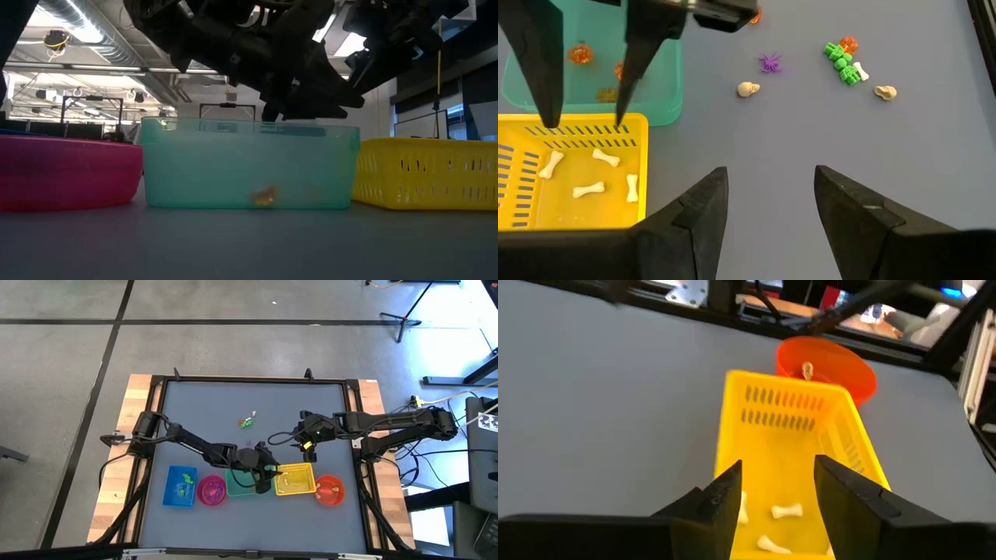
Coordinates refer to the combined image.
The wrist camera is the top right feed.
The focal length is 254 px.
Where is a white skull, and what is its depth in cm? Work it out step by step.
Position in the image: (747, 89)
Opposite edges: (737, 89), (759, 89)
Size in pixels = 759 - 737 = 22 px
Real size ~ 2.4 cm
Distance from the camera = focal length * real size / size in pixels = 254 * 2.4 / 22 = 27.7 cm
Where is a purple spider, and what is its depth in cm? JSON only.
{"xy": [769, 63], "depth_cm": 29.3}
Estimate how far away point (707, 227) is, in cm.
7.0
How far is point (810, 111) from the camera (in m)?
0.28
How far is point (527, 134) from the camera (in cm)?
20.0
